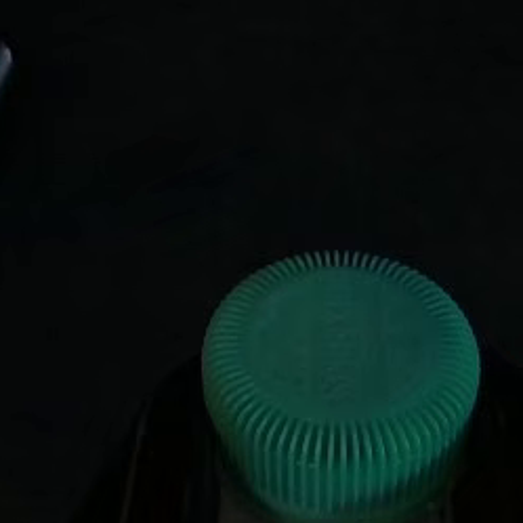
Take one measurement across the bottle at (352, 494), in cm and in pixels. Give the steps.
True span ≈ 2.2 cm
Endpoints: (223, 494), (444, 494)
Span in the image = 444 − 223 = 221 px
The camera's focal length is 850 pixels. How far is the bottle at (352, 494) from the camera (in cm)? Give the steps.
Depth = focal length × true span / span in the image = 850 × 2.2 / 221 = 8.5 cm
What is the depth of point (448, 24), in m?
0.618
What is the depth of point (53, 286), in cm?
62.1
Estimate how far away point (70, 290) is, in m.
0.623
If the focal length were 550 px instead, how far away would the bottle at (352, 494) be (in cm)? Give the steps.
Depth = focal length × true span / span in the image = 550 × 2.2 / 221 = 5.5 cm
